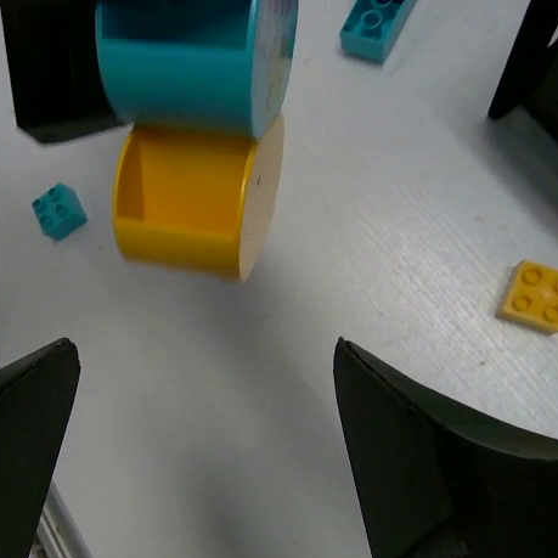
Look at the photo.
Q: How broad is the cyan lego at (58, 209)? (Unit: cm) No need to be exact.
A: 4 centimetres or so.
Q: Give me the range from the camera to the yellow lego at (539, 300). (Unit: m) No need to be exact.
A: Approximately 0.26 metres.
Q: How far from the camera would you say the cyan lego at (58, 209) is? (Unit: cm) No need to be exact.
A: Its depth is about 37 centimetres.
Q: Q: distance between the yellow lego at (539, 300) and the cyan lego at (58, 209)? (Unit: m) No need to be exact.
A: Around 0.33 metres.
